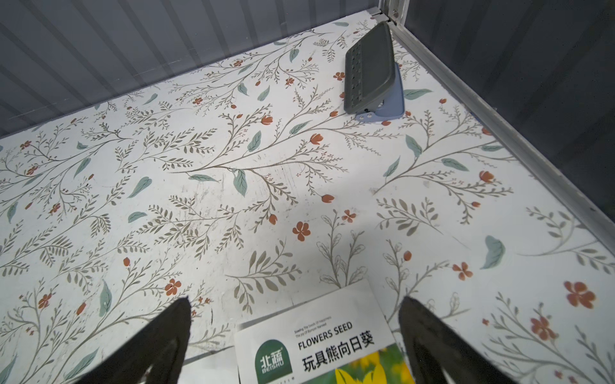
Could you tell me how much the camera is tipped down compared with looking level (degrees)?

Approx. 59°.

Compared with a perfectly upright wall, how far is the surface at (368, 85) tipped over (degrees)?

Approx. 50°.

